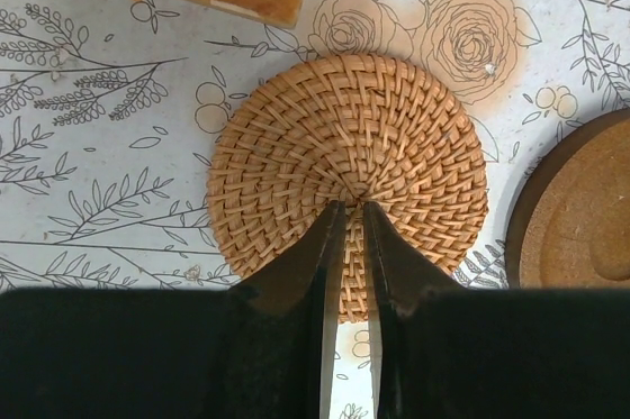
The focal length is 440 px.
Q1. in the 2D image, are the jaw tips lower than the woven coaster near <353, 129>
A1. Yes.

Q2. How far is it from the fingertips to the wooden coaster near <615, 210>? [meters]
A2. 0.110m.

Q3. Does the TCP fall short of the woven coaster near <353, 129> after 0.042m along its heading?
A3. No.

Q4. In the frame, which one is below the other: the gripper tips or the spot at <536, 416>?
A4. The spot at <536, 416>.

